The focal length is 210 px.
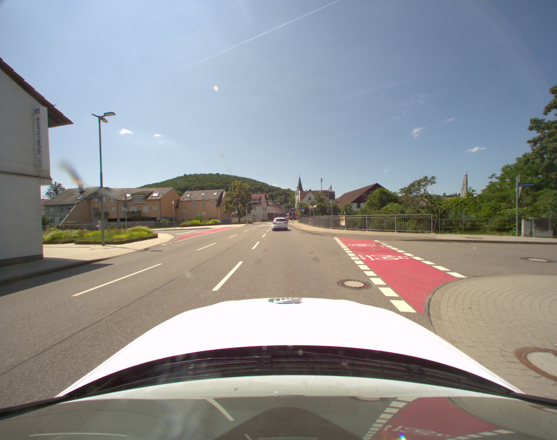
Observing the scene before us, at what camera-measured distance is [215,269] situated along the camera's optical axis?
644cm

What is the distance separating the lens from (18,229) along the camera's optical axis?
7.84 meters

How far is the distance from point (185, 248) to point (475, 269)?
12.2 metres

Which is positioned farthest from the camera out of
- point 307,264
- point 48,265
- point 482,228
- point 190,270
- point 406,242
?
point 482,228

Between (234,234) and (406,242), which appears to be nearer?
(406,242)

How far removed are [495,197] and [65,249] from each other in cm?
5052

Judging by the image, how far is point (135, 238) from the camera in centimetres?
1508

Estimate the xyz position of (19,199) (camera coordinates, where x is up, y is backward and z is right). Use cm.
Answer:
(72, -788, -996)

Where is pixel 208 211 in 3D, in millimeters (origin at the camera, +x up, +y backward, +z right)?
(1780, -55104, -19393)

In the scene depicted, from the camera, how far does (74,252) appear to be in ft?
34.0

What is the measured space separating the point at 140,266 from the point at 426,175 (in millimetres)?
18996

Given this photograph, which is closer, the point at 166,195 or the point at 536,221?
the point at 536,221

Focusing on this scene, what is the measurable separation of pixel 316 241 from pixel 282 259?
5.50 meters

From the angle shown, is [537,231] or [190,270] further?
[537,231]

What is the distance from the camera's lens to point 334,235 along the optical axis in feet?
50.7

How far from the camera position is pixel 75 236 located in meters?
16.4

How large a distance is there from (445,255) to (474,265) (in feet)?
4.76

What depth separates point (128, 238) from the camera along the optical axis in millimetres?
14400

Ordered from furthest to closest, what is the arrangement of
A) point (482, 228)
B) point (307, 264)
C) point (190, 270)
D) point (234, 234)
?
point (234, 234)
point (482, 228)
point (307, 264)
point (190, 270)

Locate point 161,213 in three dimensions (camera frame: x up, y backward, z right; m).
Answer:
(1.22, -51.72, -29.99)

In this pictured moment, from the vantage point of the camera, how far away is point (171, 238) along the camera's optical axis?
1693 cm

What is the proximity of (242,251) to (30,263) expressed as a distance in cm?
785

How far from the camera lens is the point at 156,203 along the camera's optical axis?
169 feet
